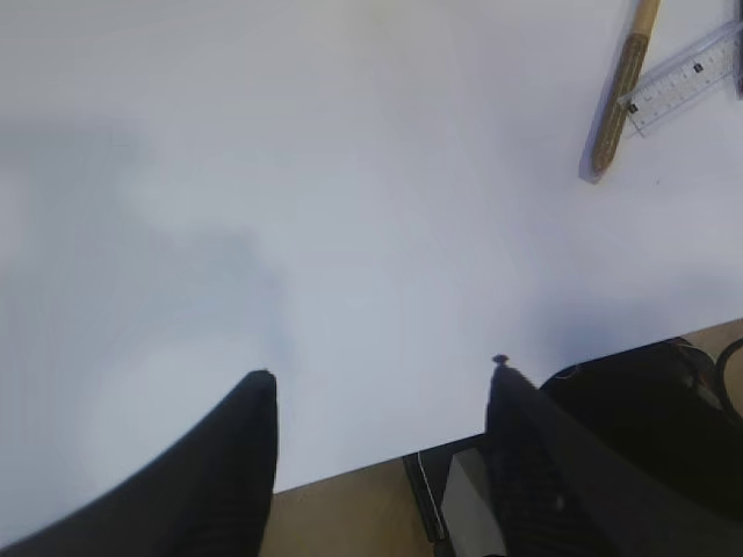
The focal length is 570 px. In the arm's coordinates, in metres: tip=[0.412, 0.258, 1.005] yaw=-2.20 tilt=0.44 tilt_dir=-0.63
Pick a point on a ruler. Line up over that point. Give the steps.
Ruler: pixel (694, 72)
Spot straight below the gripper: (376, 338)
Gap right in the picture ~ 0.206 m
Gap up in the picture ~ 0.174 m
Picture right, in the arm's axes = (cos(yaw), sin(yaw)) = (cos(-2.20), sin(-2.20)) = (-0.589, -0.808)
Picture up, in the arm's axes = (-sin(yaw), cos(yaw)) = (0.808, -0.589)
Move = gap right * picture right + gap up * picture up = 0.206 * (-0.589, -0.808) + 0.174 * (0.808, -0.589) = (0.019, -0.269) m
Goal = tip + move = (0.412, 0.258) + (0.019, -0.269) = (0.431, -0.011) m
Length of the move = sqrt(0.019**2 + (-0.269)**2) = 0.270 m
Lined up to begin with (within 0.02 m)? 0.270 >= 0.02, so no
